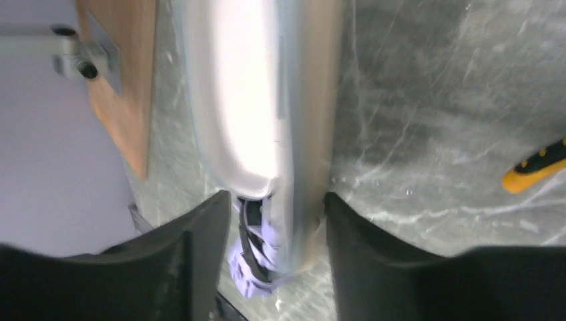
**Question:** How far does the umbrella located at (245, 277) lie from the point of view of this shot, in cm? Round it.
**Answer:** 32 centimeters

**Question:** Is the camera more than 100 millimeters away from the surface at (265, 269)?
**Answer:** Yes

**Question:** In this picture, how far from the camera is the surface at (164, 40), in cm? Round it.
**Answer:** 35 centimeters

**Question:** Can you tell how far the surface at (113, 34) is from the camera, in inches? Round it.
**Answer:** 16 inches

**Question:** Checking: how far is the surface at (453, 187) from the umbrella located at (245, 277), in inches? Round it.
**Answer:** 9 inches

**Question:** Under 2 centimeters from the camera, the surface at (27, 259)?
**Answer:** No

